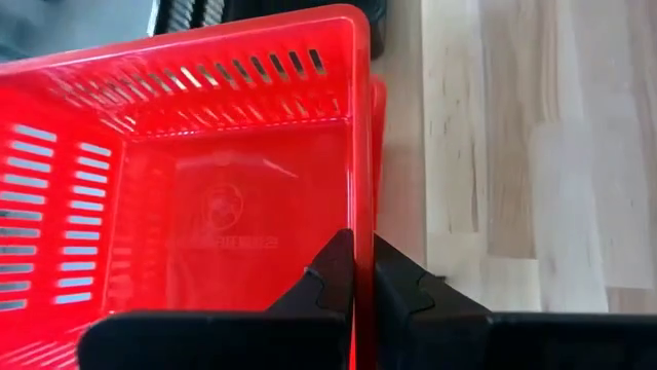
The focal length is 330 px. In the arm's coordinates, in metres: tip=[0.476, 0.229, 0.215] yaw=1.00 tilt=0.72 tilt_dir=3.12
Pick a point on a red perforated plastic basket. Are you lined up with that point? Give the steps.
Red perforated plastic basket: at (195, 185)
Going straight down, the gripper lands at: (443, 263)
Gap right in the picture: about -0.125 m
Gap up in the picture: about 0.045 m
Picture right, in the arm's axes = (cos(yaw), sin(yaw)) = (cos(1.00), sin(1.00)) = (0.540, 0.841)
Picture up, in the arm's axes = (-sin(yaw), cos(yaw)) = (-0.841, 0.540)
Move = gap right * picture right + gap up * picture up = -0.125 * (0.540, 0.841) + 0.045 * (-0.841, 0.540) = (-0.105, -0.081) m
New position = tip + move = (0.476, 0.229) + (-0.105, -0.081) = (0.371, 0.148) m
Distance to move = sqrt((-0.105)^2 + (-0.081)^2) = 0.133 m
Lined up (within 0.02 m)? 0.133 >= 0.02, so no
